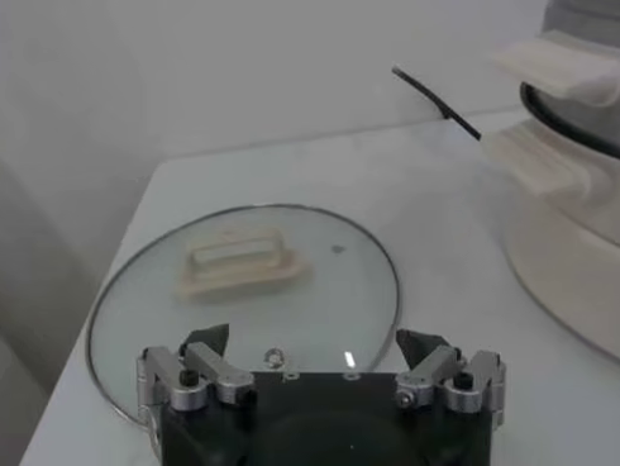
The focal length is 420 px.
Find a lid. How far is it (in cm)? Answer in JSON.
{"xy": [280, 271], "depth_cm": 36.0}
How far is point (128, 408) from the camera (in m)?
0.301
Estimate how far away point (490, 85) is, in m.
0.623
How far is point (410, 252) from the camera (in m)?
0.409
